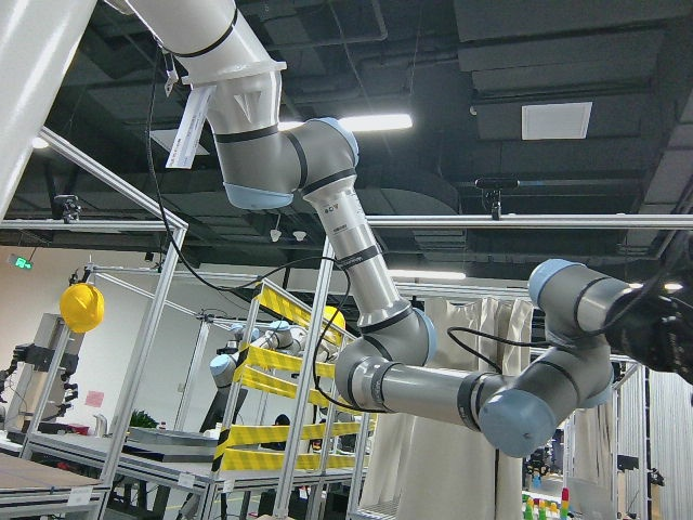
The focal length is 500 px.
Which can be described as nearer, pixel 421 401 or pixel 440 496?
pixel 421 401

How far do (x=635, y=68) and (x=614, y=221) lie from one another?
9.900 ft

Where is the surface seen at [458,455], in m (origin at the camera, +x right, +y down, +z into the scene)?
(0.404, 0.719, 1.825)

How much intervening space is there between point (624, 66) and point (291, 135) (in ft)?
12.160

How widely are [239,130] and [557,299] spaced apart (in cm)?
55.1

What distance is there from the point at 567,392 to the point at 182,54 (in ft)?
2.325

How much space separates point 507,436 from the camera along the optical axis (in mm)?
592

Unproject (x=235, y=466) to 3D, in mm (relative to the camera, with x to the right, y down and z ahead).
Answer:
(-516, 955, 2299)

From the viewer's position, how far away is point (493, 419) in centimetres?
60.5

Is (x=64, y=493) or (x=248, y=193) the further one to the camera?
(x=64, y=493)

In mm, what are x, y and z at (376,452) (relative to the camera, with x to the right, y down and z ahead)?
(123, 836, 2159)

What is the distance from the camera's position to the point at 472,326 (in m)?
1.984

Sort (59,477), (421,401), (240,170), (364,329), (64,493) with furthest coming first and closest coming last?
(59,477) → (64,493) → (364,329) → (240,170) → (421,401)

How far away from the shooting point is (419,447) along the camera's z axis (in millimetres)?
1901

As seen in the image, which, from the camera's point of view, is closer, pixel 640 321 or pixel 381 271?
pixel 640 321

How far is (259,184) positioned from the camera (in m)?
0.836

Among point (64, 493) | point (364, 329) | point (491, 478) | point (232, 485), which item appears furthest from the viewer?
point (232, 485)

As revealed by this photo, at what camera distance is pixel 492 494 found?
5.667 feet

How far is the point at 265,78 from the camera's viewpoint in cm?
80.2

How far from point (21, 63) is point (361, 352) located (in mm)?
647

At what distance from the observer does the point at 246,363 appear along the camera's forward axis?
2.374 metres

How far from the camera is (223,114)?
2.644 ft

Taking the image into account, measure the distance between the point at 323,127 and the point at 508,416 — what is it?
59.1 centimetres
